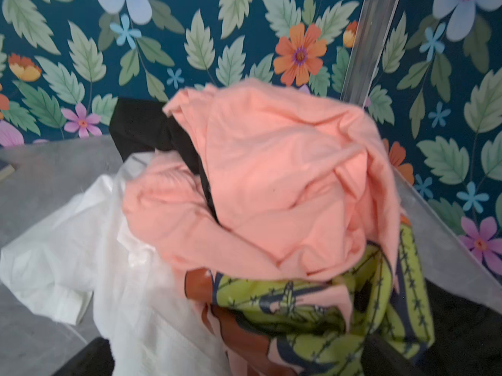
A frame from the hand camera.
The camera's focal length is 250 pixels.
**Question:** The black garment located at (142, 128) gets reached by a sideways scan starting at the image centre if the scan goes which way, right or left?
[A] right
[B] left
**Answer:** B

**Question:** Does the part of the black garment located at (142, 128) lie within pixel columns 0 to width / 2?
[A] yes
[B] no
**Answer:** A

